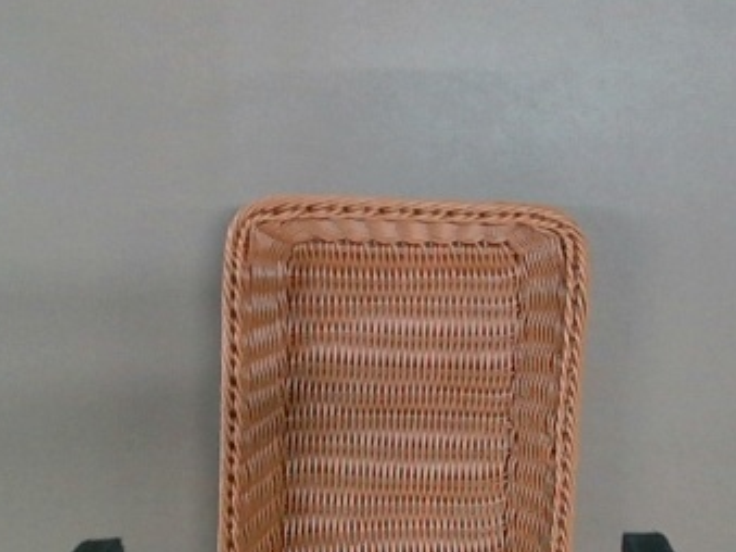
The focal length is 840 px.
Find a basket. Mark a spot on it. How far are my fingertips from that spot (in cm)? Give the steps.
Where the fingertips would meet: at (375, 550), depth ≈ 16.4 cm
Basket: at (404, 337), depth ≈ 62.4 cm
Ahead = object depth - fingertip depth = 62.4 - 16.4 = 46.0 cm
Right of the fingertips ≈ -0.8 cm
Down from the fingertips ≈ 0.9 cm
Distance = sqrt(ahead^2 + right^2 + down^2) = sqrt(46.0^2 + (-0.8)^2 + 0.9^2) = 46.0 cm
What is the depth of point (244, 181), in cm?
60.8
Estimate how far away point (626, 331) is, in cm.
62.8
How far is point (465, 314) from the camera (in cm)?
62.3
